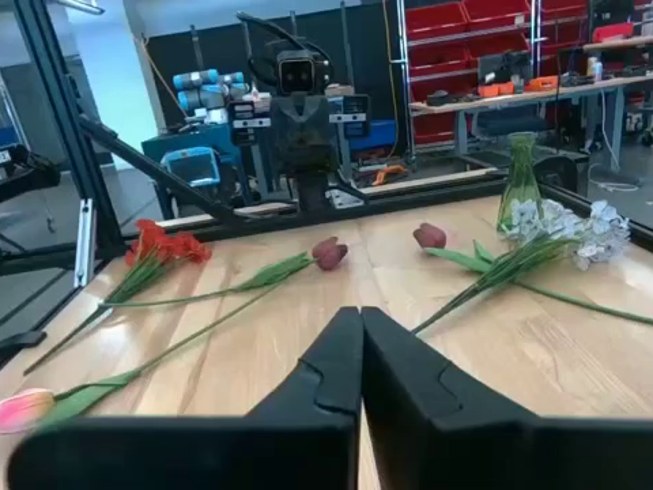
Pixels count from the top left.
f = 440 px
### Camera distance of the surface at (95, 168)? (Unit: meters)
That's 0.702 meters.

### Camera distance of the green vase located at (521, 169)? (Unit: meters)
That's 0.572 meters.

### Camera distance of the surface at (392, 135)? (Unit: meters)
That's 4.198 meters.

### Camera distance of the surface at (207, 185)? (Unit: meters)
That's 2.701 meters.

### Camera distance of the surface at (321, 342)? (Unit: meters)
That's 0.082 meters.

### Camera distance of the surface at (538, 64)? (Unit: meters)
That's 3.603 meters.

